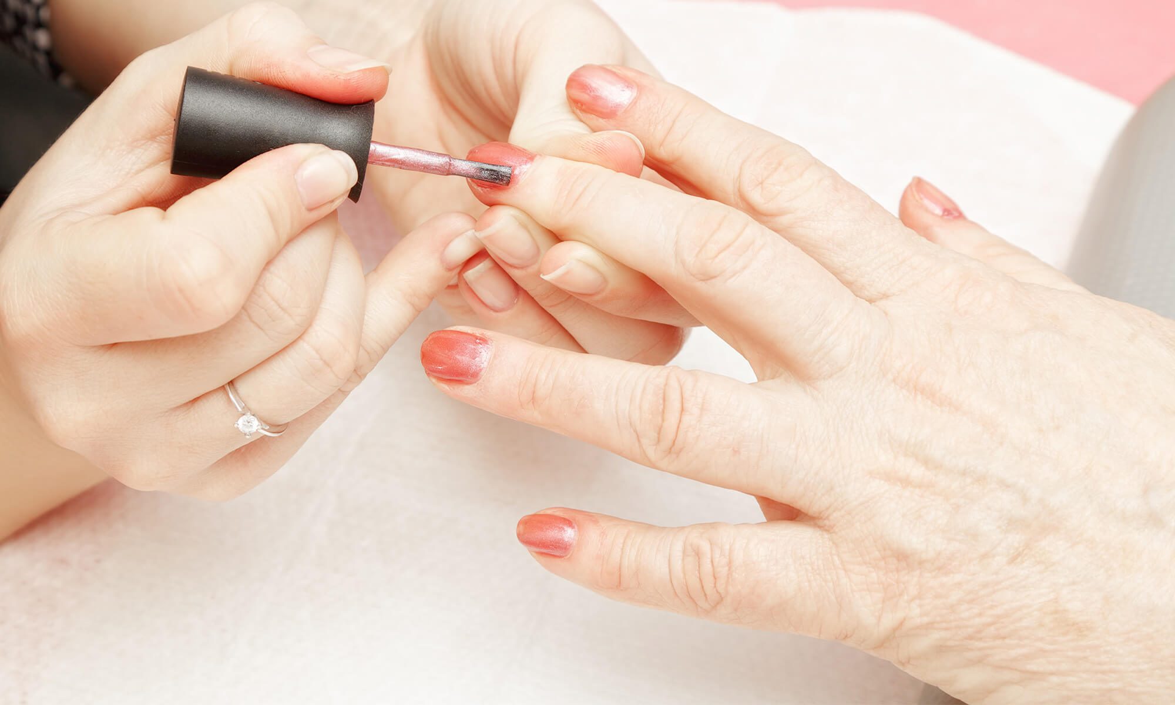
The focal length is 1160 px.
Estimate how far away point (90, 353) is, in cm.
21.6
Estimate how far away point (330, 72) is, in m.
0.22
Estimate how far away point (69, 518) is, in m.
0.29
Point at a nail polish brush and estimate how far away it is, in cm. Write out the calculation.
Location: (284, 121)
Opposite edges: (176, 111), (510, 168)
Span in pixels = sqrt((510 - 176)**2 + (168 - 111)**2) = 339 px
Real span ~ 6.2 cm
Depth = focal length * real span / span in pixels = 1160 * 6.2 / 339 = 21.2 cm
